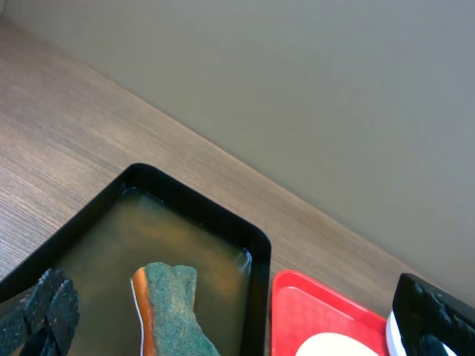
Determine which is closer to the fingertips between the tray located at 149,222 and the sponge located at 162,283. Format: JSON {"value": "sponge"}
